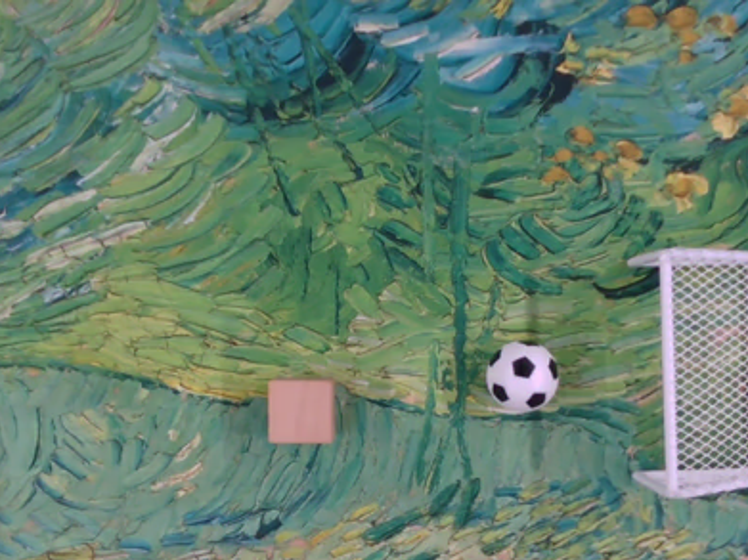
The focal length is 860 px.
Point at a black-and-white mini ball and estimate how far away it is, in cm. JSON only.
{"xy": [525, 379], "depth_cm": 41.3}
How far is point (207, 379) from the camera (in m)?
0.444
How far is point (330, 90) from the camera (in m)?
0.442
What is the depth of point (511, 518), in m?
0.447
